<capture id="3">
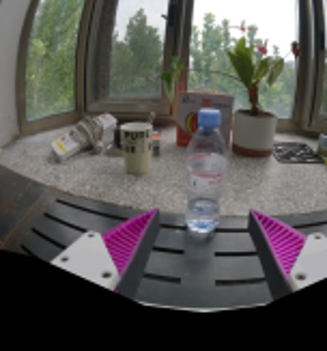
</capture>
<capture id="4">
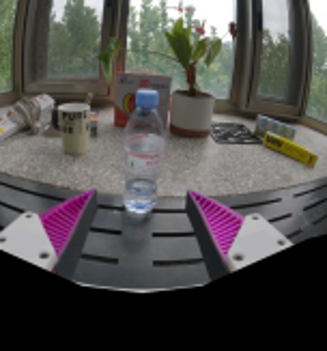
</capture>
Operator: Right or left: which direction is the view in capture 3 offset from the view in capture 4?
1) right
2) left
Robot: 2) left
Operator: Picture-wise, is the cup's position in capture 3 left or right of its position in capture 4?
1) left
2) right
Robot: 2) right
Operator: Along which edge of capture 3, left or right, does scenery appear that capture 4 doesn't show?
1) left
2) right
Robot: 1) left
